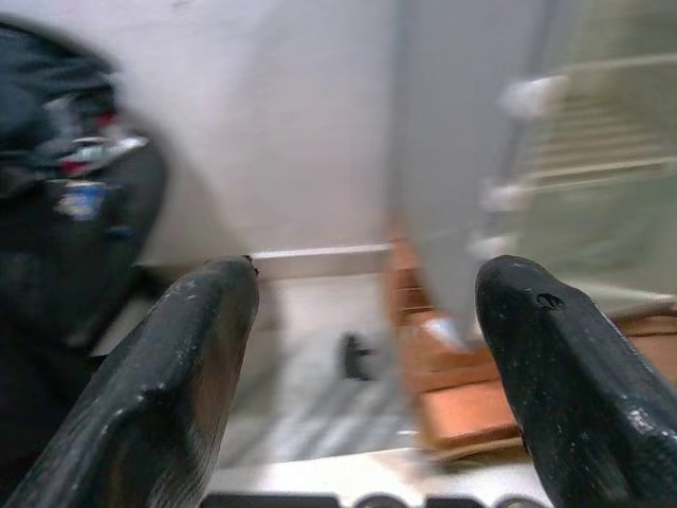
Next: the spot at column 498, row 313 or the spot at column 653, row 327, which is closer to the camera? Comparing the spot at column 498, row 313 with the spot at column 653, row 327, the nearer to the camera is the spot at column 498, row 313.
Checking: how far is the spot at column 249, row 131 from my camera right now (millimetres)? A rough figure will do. The spot at column 249, row 131 appears at a camera distance of 942 millimeters.
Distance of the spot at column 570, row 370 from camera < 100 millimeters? yes
